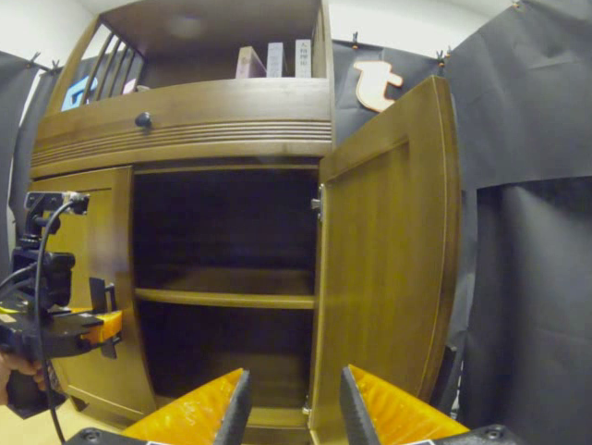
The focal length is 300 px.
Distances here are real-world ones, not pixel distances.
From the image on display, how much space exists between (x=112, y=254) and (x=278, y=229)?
1.525 ft

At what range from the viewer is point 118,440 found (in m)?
0.052

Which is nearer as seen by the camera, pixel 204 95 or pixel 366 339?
pixel 366 339

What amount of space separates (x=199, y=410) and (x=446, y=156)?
165mm

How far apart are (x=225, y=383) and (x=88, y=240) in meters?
0.402

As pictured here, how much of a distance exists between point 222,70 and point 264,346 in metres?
1.024

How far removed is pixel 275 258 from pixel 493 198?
789 mm

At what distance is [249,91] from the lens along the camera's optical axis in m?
0.435

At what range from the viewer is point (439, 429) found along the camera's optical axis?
69 millimetres

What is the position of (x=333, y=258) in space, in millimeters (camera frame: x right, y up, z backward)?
(45, -48, -348)

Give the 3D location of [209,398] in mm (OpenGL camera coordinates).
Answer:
(-37, -83, -100)

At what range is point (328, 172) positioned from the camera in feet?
1.233

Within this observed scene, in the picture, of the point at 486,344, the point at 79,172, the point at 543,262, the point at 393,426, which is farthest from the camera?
the point at 486,344

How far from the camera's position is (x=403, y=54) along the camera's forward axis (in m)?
1.245

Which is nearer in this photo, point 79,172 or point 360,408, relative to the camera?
point 360,408

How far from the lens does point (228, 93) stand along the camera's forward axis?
1.420 feet

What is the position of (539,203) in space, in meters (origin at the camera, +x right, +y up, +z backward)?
(0.686, 0.089, -0.626)

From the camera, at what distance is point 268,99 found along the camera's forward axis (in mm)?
433

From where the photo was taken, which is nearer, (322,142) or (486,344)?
(322,142)

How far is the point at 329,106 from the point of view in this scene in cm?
43.3

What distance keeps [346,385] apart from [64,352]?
0.290 m

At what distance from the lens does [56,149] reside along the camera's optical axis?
40.2 centimetres

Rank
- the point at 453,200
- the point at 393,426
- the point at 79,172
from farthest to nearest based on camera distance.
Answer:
1. the point at 79,172
2. the point at 453,200
3. the point at 393,426
